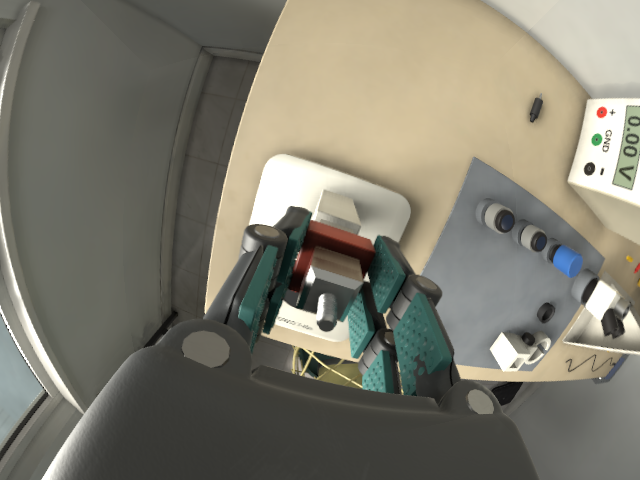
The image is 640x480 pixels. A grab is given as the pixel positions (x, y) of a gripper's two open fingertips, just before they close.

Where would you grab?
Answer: [[526, 99], [541, 113]]

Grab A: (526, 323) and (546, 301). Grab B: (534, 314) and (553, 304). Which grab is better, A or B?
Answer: B

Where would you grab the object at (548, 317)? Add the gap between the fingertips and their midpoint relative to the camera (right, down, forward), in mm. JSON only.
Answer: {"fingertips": [[532, 319], [555, 303]], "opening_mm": 62, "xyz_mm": [413, 131, 319]}

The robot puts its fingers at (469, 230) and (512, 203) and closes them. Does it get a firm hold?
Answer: Yes

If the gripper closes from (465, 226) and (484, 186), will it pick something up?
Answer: No

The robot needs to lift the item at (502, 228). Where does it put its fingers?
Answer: [[482, 233], [498, 194]]

